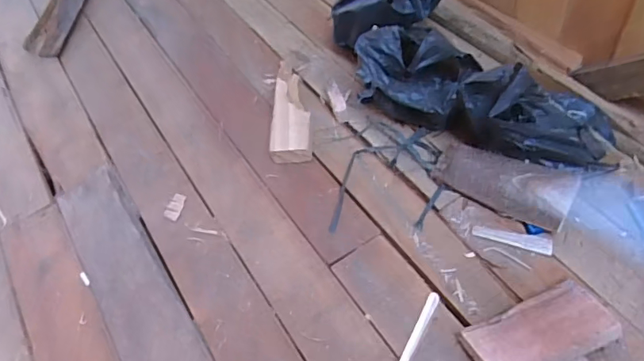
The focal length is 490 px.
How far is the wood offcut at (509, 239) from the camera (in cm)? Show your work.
Edges: (473, 226), (553, 247)
Physical size ~ 10.5 cm
Size in pixels = sqrt((553 - 473)**2 + (247 - 226)**2) = 83 px
Depth = focal length * physical size / size in pixels = 490 * 10.5 / 83 = 62.0 cm
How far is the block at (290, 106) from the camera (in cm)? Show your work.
Edges: (286, 60), (291, 163)
Physical size ~ 16.8 cm
Size in pixels = sqrt((291 - 286)**2 + (163 - 60)**2) = 103 px
Depth = focal length * physical size / size in pixels = 490 * 16.8 / 103 = 79.9 cm
